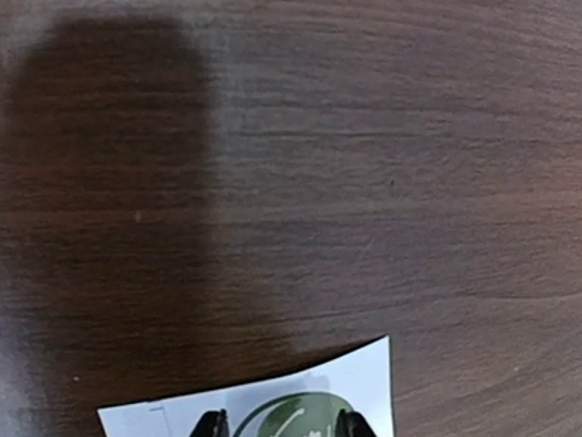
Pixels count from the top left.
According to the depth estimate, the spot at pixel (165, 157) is 9.3 centimeters from the camera.
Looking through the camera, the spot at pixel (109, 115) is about 8.8 centimeters away.
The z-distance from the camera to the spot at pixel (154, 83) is 8.9 centimeters.
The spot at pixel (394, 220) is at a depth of 11.3 centimeters.
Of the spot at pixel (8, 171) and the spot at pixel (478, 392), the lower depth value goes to the spot at pixel (8, 171).
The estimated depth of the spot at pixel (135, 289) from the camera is 9.6 centimeters.
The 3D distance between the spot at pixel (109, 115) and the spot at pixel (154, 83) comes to 1.0 centimeters.
